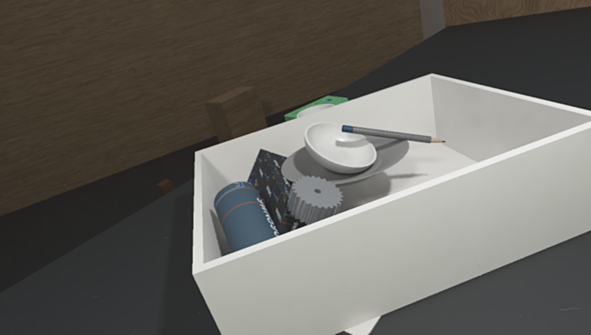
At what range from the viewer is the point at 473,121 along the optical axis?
1.755ft

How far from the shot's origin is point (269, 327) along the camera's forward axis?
0.335 meters

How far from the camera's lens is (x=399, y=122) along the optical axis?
24.48 inches

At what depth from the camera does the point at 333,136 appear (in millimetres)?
517

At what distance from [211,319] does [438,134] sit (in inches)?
18.26

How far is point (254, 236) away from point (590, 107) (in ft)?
2.037

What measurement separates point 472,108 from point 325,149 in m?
0.219

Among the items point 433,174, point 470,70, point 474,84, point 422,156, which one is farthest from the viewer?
point 470,70

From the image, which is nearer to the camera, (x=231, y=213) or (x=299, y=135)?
(x=231, y=213)

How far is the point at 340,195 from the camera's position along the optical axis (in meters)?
0.385

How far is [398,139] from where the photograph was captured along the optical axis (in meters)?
0.482

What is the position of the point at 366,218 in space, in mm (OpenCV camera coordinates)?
(60, 43, 317)

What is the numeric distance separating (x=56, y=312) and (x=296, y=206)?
1.257 ft

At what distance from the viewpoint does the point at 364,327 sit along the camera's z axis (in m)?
0.355

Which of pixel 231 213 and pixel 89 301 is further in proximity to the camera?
pixel 89 301

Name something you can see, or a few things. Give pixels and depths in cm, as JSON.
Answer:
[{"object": "gear", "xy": [313, 199], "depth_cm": 36.7}, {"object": "bowl", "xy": [339, 148], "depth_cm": 51.2}, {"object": "pen", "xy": [389, 134], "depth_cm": 47.9}]

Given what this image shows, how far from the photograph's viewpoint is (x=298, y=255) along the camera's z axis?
12.37 inches

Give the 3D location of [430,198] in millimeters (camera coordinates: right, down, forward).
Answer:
(117, 27, 325)
